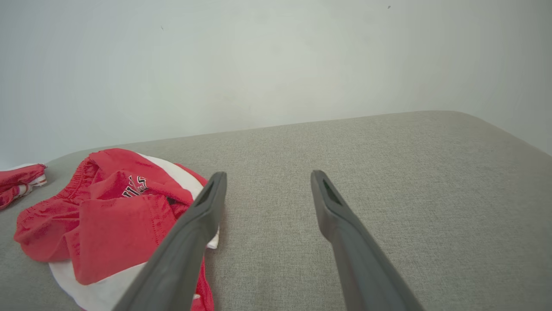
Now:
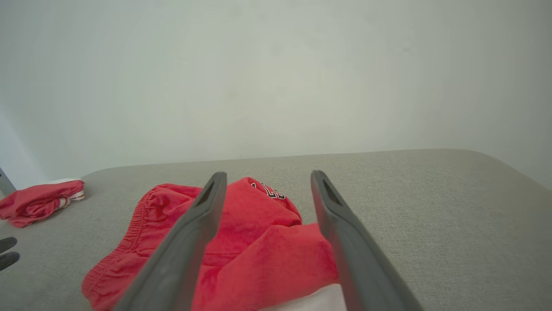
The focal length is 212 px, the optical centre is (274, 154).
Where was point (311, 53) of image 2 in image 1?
[289, 13]
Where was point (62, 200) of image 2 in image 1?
[21, 187]
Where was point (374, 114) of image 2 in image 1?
[357, 79]
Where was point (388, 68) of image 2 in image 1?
[370, 28]
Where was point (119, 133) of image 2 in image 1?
[84, 114]
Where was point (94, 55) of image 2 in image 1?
[45, 25]
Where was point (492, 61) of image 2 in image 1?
[475, 18]
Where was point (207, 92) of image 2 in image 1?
[177, 62]
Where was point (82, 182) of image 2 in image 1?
[42, 166]
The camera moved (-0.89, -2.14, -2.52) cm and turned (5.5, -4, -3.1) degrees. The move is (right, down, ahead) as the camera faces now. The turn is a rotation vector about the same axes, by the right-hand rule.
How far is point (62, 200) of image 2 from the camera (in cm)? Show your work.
In image 1: (21, 187)
Lens distortion: too large to triangulate
Depth by eye ≈ 40.7 cm
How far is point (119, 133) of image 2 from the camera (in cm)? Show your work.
In image 1: (84, 114)
Lens distortion: small
With the camera's turn undone = (84, 114) rotated by (-5.5, 4, 3.1) degrees = (113, 127)
Shift in x = 113 - 119 = -6 px, too small to triangulate
Depth by eye ≈ 77.8 cm
